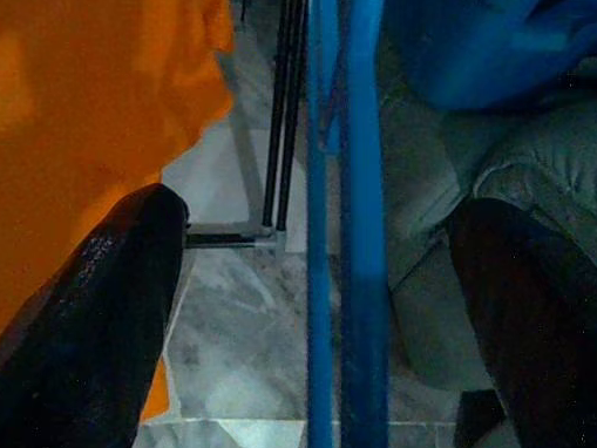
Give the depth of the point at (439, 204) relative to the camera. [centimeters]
56.6 centimeters.
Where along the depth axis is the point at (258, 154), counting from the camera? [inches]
38.9 inches.
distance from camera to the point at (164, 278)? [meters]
0.088 meters.
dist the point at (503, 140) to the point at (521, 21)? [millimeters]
115 millimeters.
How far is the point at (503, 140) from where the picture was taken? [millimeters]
487 millimeters.
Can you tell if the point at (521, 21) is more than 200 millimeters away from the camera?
Yes.
